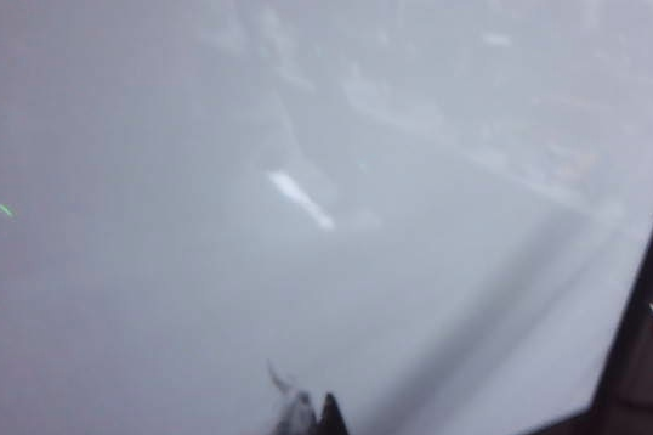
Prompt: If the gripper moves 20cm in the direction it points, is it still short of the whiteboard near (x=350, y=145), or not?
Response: yes

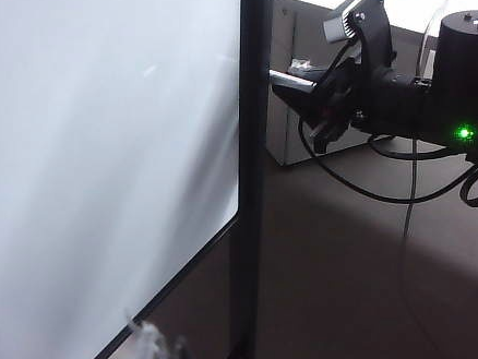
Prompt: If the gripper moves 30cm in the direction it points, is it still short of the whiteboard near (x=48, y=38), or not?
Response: no

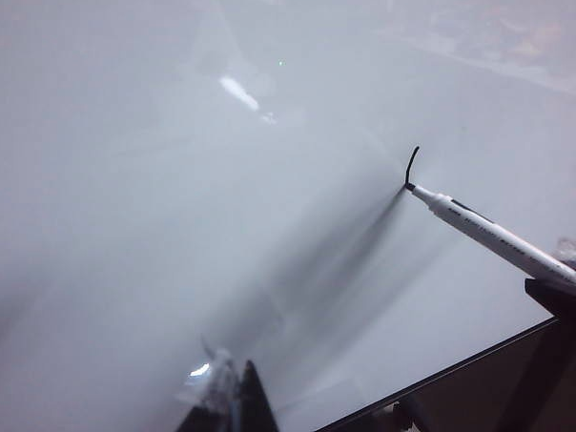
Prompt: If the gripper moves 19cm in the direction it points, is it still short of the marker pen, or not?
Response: no

